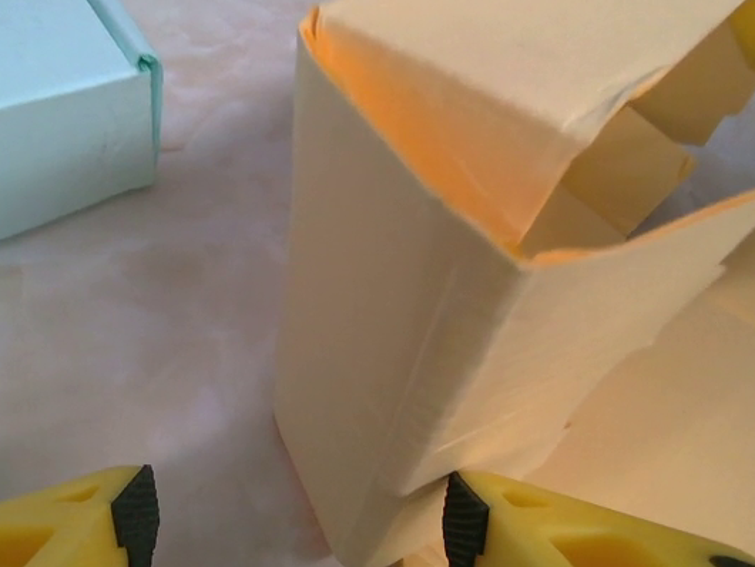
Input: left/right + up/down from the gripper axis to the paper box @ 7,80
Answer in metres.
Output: Left: 0.068 metres, up: 0.060 metres.
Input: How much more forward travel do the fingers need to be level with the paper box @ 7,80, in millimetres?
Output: 66 millimetres.
